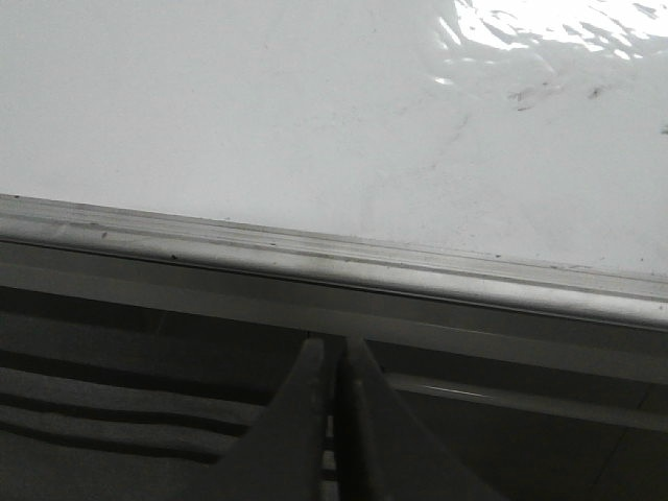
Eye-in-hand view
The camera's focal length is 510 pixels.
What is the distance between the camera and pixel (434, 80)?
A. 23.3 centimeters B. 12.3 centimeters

A.

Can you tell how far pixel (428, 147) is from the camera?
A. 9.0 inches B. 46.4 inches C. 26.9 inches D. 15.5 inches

A.

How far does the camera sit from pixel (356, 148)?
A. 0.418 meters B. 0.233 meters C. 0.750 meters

B.

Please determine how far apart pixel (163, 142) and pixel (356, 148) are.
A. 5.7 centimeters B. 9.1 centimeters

B.

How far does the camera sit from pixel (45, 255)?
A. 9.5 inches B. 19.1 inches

A.

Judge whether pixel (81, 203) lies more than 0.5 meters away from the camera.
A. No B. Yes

A.

